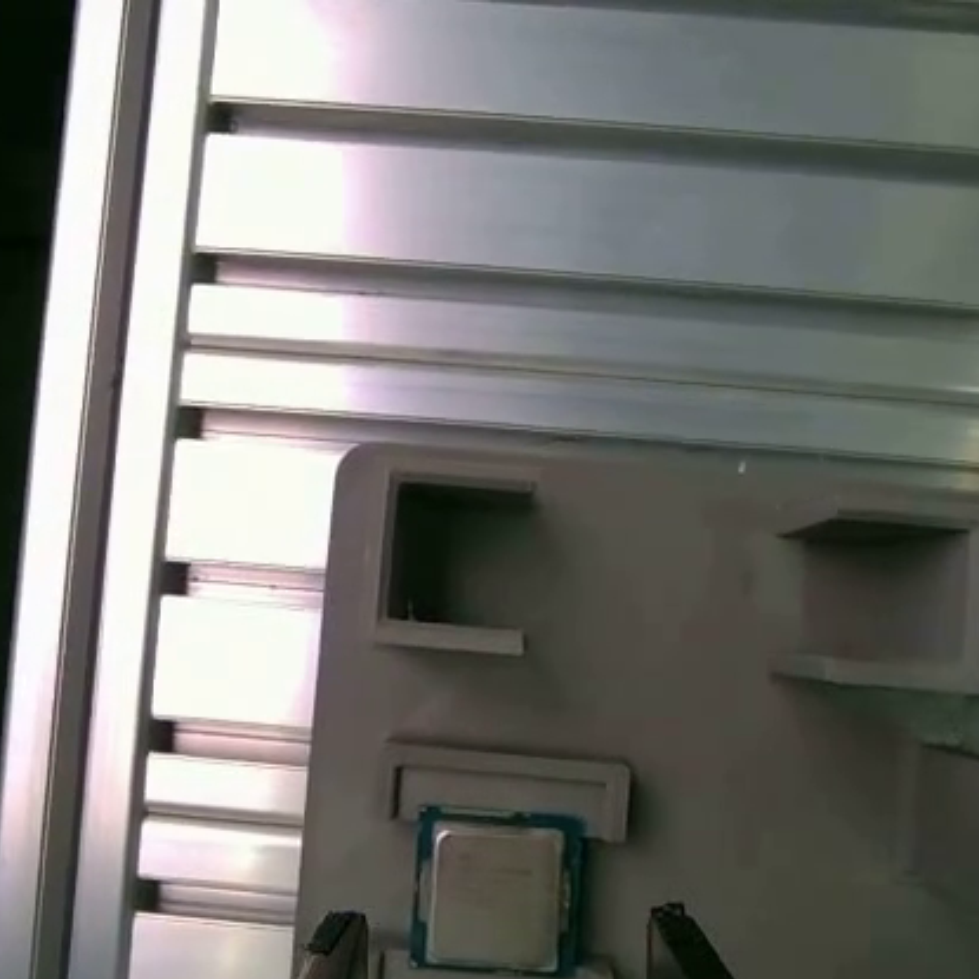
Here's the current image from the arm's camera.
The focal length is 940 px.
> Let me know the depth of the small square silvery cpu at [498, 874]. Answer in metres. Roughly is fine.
0.21 metres
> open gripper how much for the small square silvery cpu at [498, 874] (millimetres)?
37 millimetres
